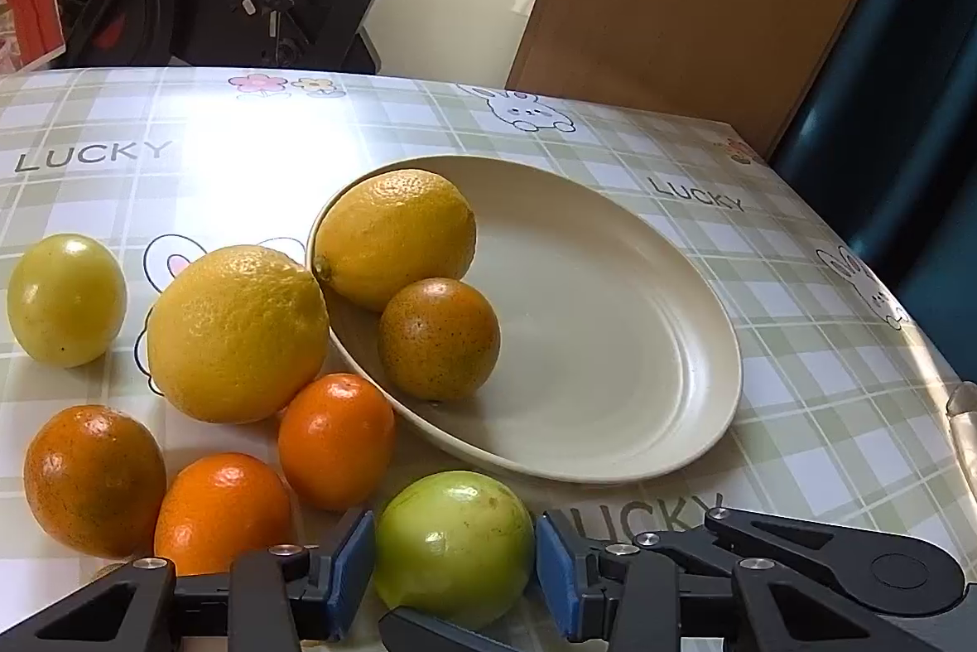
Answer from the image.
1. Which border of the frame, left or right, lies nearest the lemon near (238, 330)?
left
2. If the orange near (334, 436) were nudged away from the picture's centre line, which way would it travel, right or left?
left
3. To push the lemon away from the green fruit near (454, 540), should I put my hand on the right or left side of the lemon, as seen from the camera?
right
